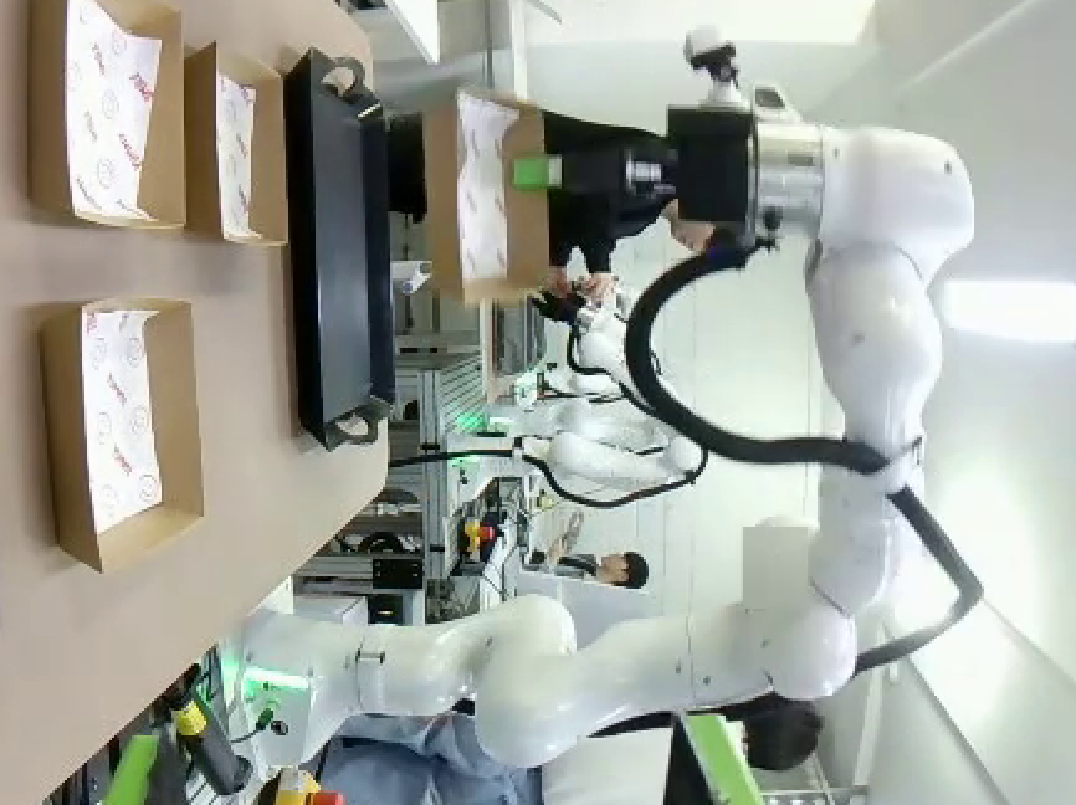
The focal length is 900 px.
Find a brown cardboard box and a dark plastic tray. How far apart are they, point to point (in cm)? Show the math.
Brown cardboard box: at (137, 13), depth ≈ 49.7 cm
Dark plastic tray: at (314, 137), depth ≈ 85.5 cm
Difference in the image plane ≈ 8.1 cm
Depth difference = 85.5 - 49.7 = 35.8 cm
Total distance = sqrt(difference in the image plane^2 + depth difference^2) = sqrt(8.1^2 + 35.8^2) = 36.7 cm
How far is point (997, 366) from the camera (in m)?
2.979
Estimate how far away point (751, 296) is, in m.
4.342
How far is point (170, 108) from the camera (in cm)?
53.4
